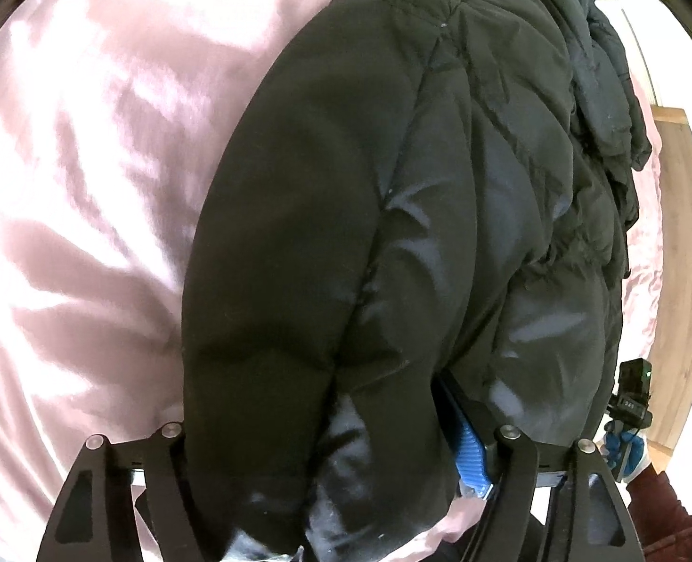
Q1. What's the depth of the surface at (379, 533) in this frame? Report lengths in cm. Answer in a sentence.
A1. The scene depth at the surface at (379, 533) is 5.7 centimeters.

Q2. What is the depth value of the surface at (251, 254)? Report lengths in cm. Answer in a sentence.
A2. The surface at (251, 254) lies at roughly 7.7 centimeters from the camera.

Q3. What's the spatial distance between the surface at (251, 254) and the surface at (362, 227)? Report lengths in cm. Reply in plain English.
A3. Straight-line distance, the surface at (251, 254) to the surface at (362, 227): 3.3 centimeters.

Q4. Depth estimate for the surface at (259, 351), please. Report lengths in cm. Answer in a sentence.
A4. The distance between the lens and the surface at (259, 351) is 7.4 centimeters.

